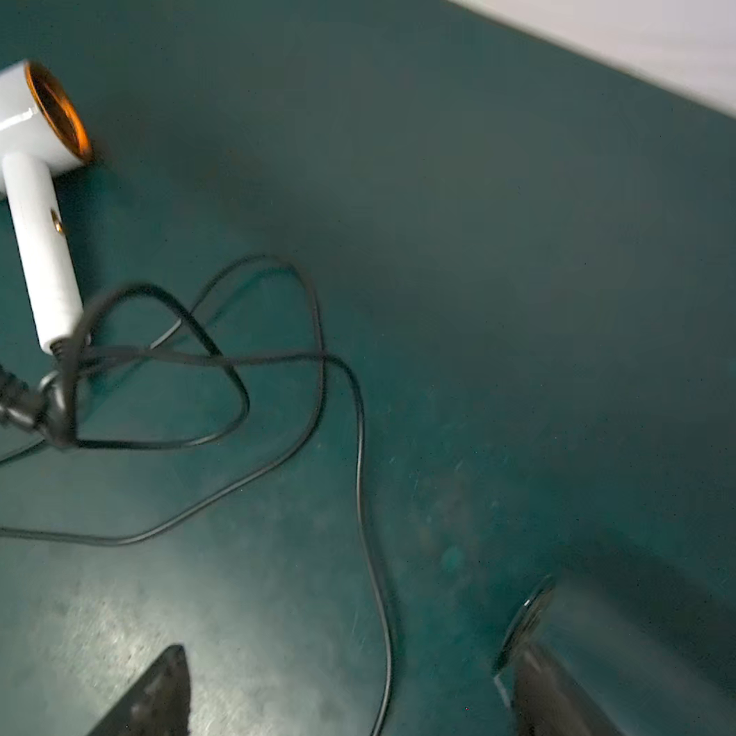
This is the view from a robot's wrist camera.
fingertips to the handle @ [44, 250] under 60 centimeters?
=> Yes.
